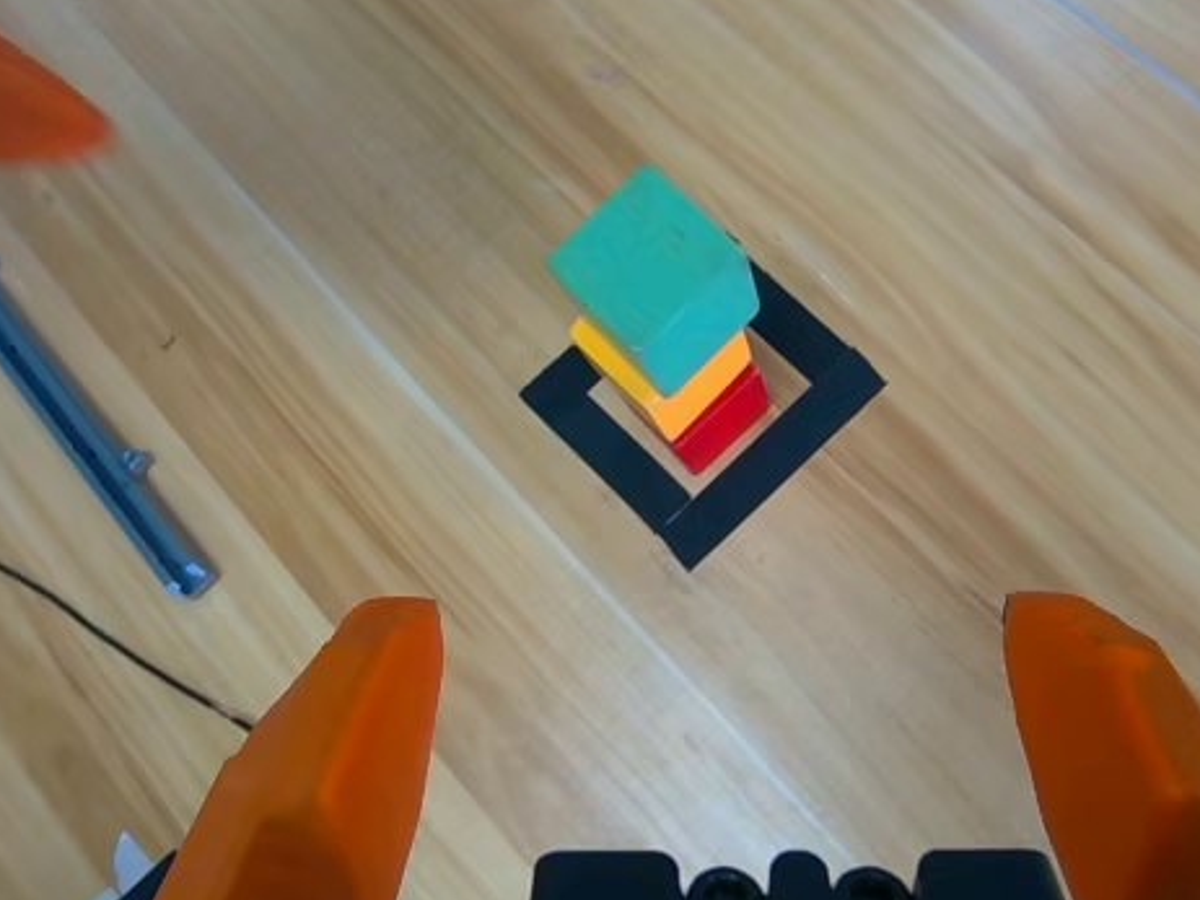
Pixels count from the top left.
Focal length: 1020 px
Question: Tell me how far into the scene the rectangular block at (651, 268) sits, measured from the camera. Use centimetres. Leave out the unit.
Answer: 27.4

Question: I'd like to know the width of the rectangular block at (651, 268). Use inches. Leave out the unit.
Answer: 2.0

